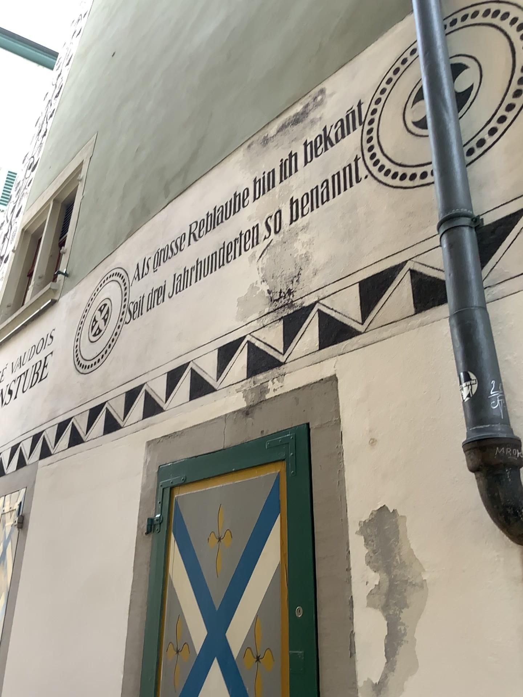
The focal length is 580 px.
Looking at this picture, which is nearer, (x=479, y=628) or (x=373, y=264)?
(x=479, y=628)

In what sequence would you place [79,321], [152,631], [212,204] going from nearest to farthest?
1. [152,631]
2. [212,204]
3. [79,321]

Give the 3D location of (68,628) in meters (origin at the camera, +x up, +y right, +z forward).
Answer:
(-1.42, -0.95, 2.86)

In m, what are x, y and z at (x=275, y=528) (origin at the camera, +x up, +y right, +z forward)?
(-0.65, 0.05, 2.03)

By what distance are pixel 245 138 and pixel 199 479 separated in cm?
174

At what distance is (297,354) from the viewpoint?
221 centimetres

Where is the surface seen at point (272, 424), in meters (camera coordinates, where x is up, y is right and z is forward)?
(-0.32, 0.05, 2.21)

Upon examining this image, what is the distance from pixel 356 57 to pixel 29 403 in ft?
11.0

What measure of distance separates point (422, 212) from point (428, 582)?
1164 millimetres

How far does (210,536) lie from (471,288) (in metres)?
1.39

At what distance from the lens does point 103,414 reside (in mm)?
3279

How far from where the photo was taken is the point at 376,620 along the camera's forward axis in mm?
1637

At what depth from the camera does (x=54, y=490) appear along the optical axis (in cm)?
345

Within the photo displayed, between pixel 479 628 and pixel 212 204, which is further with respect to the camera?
pixel 212 204

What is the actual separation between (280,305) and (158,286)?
3.59ft

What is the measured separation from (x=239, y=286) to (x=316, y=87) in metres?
0.98

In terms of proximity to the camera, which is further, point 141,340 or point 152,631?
point 141,340

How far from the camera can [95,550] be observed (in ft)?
9.49

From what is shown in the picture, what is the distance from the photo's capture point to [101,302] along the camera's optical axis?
3834 mm

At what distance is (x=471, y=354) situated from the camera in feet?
4.93

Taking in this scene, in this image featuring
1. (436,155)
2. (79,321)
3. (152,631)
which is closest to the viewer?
(436,155)

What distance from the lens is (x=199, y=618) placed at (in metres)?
2.19

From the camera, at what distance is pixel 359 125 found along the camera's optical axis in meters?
2.35
